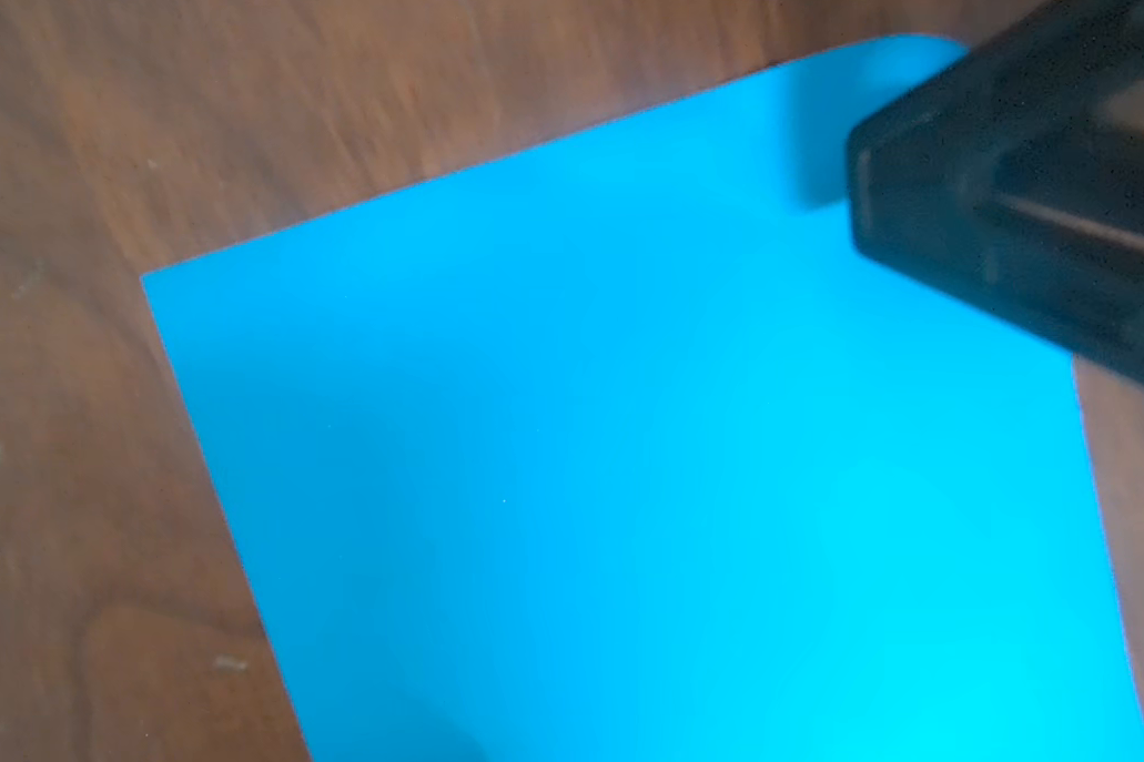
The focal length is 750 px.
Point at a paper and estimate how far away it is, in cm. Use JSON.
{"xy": [660, 505], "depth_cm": 9.7}
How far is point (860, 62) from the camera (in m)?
0.10
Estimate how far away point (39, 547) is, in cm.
8.6
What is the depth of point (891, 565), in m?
0.10
